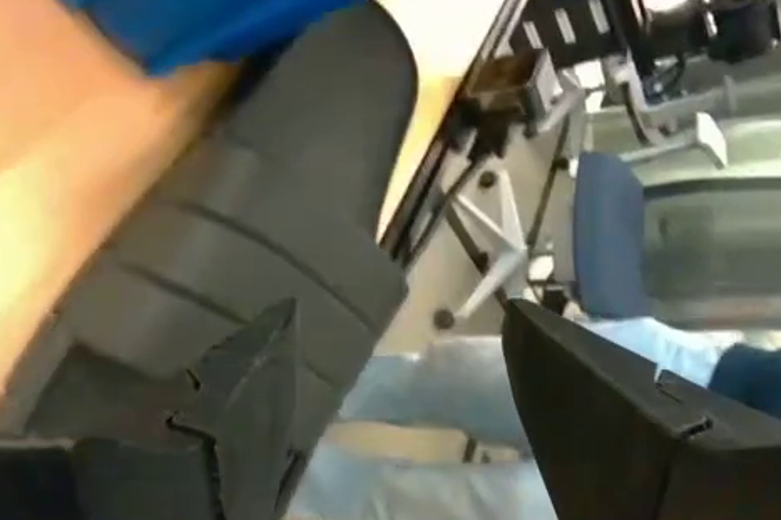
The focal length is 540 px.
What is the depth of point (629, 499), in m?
0.07
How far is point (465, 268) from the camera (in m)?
1.90
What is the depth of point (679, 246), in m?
1.65
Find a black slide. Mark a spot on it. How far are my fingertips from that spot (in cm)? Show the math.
Where the fingertips would meet: at (413, 328), depth ≈ 11.0 cm
Black slide: at (246, 238), depth ≈ 16.6 cm
Forward = object depth - fingertip depth = 16.6 - 11.0 = 5.6 cm
Right of the fingertips ≈ -4.6 cm
Down from the fingertips ≈ -1.8 cm
Total distance = sqrt(forward^2 + right^2 + down^2) = sqrt(5.6^2 + (-4.6)^2 + (-1.8)^2) = 7.5 cm
